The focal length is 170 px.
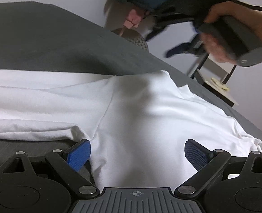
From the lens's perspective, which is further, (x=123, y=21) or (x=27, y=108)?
(x=123, y=21)

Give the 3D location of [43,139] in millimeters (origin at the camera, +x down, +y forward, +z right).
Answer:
(29, 134, -78)

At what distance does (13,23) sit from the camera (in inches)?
10.72

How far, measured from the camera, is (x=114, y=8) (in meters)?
1.308

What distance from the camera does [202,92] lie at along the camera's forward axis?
20.87 inches

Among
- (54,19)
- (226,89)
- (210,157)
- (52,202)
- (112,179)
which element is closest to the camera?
(52,202)

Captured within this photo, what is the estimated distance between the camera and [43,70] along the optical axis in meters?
0.212

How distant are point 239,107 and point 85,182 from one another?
6.667 ft

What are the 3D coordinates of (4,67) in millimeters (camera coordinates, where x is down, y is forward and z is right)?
(-50, 172, -168)

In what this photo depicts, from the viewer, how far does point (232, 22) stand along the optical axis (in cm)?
16.3

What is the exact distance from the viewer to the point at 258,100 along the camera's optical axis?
5.144 ft

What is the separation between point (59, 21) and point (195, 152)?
47.9 centimetres

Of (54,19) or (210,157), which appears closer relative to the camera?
(210,157)

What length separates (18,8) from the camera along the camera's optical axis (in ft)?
1.150

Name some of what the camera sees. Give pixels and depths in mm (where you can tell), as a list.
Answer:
- dark grey bed sheet (30, 38): 260 mm
- white garment (141, 106)

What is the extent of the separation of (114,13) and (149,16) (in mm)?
334

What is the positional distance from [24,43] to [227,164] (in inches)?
12.67

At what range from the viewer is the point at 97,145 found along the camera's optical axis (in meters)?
0.158
